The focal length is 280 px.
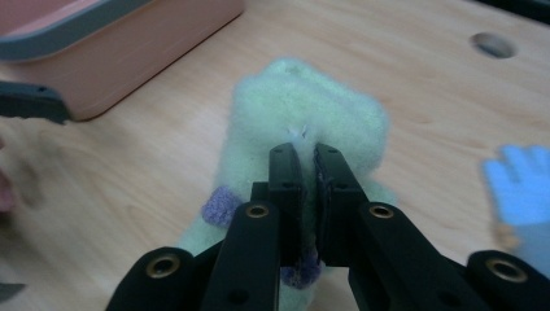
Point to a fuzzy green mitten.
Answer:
(305, 110)

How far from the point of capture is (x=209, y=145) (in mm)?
243

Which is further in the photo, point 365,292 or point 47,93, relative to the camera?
point 47,93

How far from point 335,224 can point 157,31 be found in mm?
253

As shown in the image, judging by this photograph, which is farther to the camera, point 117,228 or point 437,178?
point 437,178

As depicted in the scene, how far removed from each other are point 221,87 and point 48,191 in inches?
6.57

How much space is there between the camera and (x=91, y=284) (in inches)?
7.15

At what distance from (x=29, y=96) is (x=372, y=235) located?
0.614 feet

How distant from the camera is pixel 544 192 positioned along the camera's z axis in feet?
0.720

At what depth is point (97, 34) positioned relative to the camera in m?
0.208

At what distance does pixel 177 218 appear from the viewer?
0.207 metres

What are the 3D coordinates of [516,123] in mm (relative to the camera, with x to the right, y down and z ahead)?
(235, -30, 271)

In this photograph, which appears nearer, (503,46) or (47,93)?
(47,93)

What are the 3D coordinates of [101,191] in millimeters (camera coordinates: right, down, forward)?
(-134, 28, 217)

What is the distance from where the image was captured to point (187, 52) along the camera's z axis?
307mm

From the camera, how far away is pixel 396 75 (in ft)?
0.984

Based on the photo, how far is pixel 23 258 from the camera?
0.189m

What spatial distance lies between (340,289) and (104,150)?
0.214m
